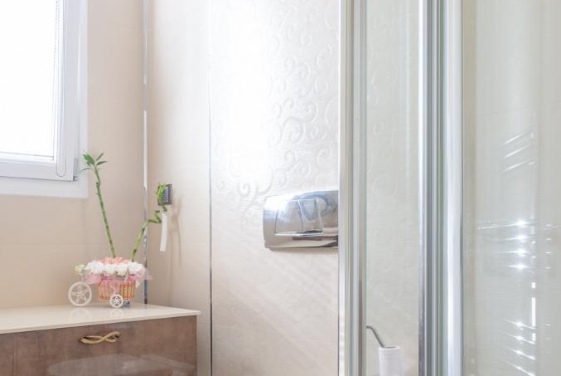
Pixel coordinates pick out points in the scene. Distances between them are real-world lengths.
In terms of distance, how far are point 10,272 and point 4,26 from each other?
3.12 ft

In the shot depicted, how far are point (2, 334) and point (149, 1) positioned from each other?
1.69 meters

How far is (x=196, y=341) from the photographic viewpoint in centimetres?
241

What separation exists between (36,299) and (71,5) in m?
1.21

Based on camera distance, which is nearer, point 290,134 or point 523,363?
point 523,363

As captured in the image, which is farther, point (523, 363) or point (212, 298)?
point (212, 298)

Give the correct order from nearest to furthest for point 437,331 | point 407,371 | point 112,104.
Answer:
point 437,331 → point 407,371 → point 112,104

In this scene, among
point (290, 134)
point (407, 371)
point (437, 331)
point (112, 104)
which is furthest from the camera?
point (112, 104)

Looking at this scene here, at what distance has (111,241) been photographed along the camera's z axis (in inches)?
104

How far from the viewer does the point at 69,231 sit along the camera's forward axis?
8.24 ft

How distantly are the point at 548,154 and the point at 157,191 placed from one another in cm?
194

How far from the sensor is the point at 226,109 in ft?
8.03

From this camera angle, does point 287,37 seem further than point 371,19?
Yes

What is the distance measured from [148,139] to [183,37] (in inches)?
18.1

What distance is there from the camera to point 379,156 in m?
1.32

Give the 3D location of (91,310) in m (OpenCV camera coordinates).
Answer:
(-0.72, 0.46, 2.30)

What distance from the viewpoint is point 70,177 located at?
8.32ft

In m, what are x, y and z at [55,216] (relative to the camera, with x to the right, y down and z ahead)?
(-0.92, 0.11, 2.48)

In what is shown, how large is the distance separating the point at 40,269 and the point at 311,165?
3.80 ft

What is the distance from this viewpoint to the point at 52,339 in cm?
192

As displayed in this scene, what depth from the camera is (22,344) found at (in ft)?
6.04

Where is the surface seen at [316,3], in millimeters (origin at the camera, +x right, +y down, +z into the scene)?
(103, -589, 2164)

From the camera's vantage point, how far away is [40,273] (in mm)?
2398
